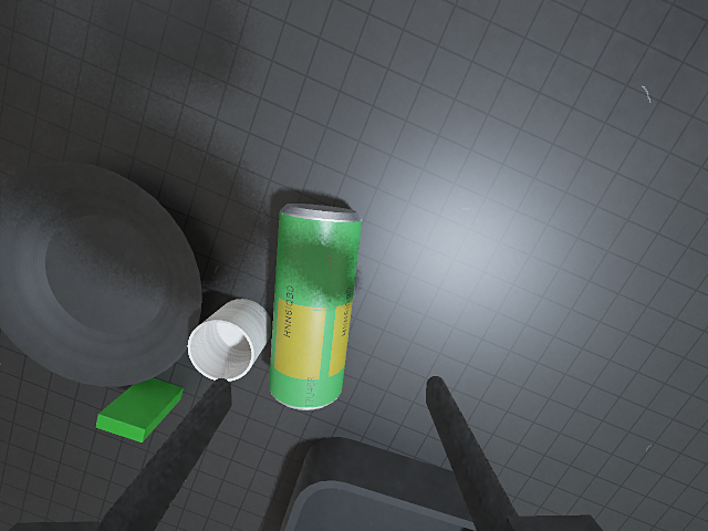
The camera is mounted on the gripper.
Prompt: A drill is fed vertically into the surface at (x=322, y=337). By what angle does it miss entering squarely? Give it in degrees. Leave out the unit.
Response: 24

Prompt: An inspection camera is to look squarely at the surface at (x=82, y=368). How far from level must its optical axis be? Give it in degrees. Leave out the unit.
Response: 63

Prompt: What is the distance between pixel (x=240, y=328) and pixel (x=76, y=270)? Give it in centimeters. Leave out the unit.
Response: 15

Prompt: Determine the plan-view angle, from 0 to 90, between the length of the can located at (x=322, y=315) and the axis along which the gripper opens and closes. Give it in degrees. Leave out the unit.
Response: 83

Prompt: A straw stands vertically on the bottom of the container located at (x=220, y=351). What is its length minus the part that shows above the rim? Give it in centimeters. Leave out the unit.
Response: 4

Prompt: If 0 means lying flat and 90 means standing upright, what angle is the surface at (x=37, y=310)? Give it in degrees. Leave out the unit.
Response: 26

